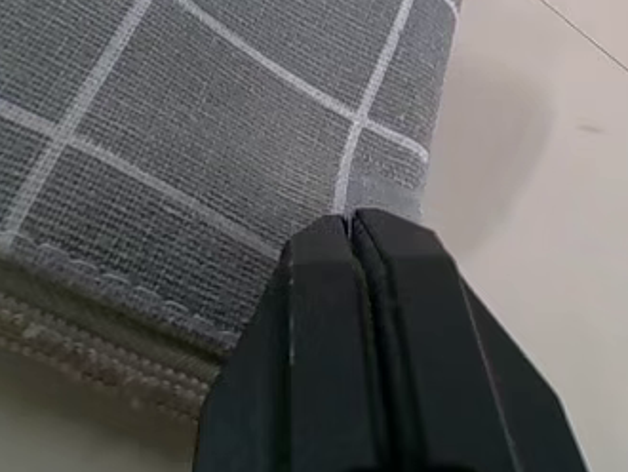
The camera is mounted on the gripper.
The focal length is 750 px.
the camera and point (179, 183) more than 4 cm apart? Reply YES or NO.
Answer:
YES
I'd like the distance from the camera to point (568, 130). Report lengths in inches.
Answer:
7.3 in
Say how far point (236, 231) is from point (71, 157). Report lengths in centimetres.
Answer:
2.2 cm
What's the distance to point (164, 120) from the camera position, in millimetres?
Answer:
98 mm
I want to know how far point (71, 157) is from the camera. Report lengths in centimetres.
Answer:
8.9 cm
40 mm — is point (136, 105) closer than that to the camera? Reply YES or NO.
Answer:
NO
